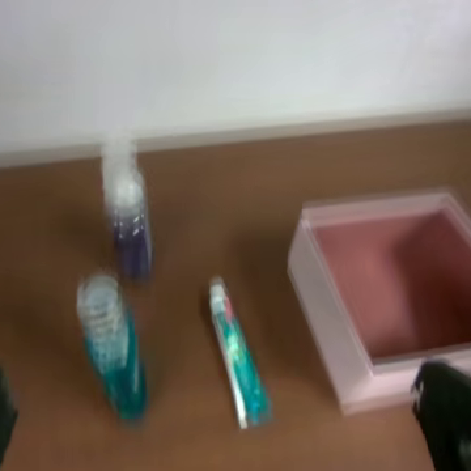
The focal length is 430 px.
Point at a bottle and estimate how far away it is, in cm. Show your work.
Position in the image: (127, 208)
Edge pixels: (106, 211), (146, 206)
Apparent size = sqrt((146 - 106)^2 + (211 - 206)^2) = 40 px
Physical size: about 4.2 cm
Depth = focal length * physical size / apparent size = 430 * 4.2 / 40 = 45.1 cm
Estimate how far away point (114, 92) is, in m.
0.62
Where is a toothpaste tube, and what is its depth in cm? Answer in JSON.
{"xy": [251, 401], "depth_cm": 42.2}
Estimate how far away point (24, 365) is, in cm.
44.0
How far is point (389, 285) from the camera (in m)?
0.53
